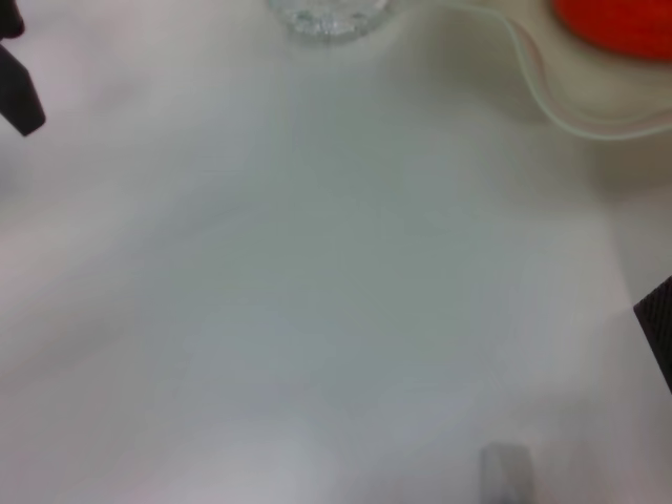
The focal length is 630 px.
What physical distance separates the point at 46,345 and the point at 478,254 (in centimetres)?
15.9

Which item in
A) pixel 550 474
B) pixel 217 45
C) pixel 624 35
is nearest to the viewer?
pixel 550 474

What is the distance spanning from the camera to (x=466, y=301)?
8.97 inches

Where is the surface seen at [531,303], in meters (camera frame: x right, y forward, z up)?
(0.067, 0.226, -0.018)

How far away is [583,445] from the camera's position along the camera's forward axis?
0.208 metres

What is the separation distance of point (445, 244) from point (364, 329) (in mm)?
44

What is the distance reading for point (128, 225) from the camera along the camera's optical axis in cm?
24.6

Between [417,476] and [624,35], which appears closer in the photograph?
[417,476]

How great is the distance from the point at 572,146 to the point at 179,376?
171 mm

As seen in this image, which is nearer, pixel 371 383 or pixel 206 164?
pixel 371 383

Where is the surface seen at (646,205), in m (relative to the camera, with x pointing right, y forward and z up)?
(0.112, 0.238, 0.018)

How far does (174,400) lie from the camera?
22.0 centimetres

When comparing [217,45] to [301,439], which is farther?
[217,45]

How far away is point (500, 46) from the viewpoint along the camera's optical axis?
267mm

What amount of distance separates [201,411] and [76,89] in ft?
0.487

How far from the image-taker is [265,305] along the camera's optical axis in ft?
0.758

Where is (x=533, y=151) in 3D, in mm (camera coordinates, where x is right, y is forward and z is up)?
(74, 249, 40)

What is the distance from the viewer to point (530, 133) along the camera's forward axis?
25.2 centimetres

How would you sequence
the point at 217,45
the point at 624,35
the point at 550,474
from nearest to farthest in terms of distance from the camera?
the point at 550,474
the point at 624,35
the point at 217,45

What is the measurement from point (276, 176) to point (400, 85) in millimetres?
65

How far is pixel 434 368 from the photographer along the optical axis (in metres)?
0.220

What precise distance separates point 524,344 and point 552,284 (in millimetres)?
25

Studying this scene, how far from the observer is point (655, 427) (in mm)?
209
